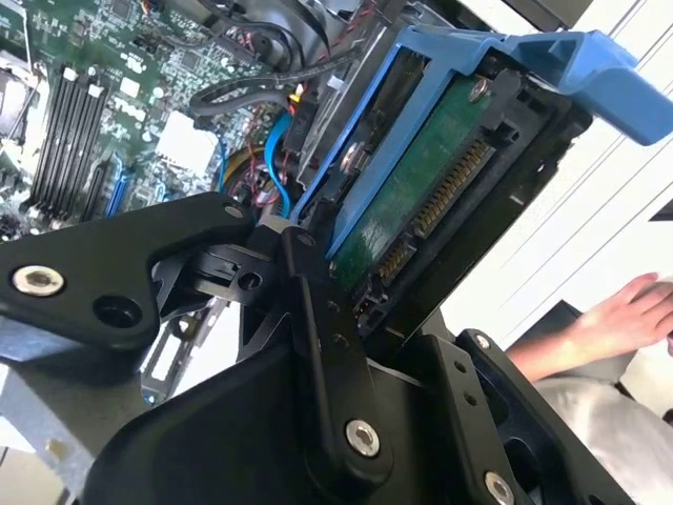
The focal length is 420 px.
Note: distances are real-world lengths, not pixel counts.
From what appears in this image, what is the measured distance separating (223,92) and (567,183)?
34.4 cm

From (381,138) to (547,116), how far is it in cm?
6.5

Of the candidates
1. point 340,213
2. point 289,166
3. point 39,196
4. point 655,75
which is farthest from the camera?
point 39,196

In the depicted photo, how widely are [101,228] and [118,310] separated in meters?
0.02

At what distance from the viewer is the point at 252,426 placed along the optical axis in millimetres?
66

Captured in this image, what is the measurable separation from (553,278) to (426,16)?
365mm

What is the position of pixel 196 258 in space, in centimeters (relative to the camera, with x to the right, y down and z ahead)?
(-3.3, 0.2, 10.0)

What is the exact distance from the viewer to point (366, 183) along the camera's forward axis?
0.13 meters

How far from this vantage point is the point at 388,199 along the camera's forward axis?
11.7cm

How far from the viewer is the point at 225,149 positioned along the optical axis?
1.221ft

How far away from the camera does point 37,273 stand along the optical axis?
6.6 cm

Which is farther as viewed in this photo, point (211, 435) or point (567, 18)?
point (567, 18)

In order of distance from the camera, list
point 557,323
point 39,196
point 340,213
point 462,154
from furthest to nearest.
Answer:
point 557,323 > point 39,196 > point 340,213 > point 462,154

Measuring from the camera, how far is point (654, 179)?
0.40m

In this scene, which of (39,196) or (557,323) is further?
(557,323)

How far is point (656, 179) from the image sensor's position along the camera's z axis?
15.90 inches

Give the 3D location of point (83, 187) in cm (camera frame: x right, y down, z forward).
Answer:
(-24.1, -6.0, 39.6)

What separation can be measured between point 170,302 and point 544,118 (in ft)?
0.30

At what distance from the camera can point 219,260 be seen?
0.346 feet

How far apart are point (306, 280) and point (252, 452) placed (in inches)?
1.64

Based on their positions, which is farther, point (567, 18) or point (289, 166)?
point (289, 166)

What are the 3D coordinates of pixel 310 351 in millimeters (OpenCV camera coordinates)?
(-4, 19, 77)

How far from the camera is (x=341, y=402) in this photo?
0.07m
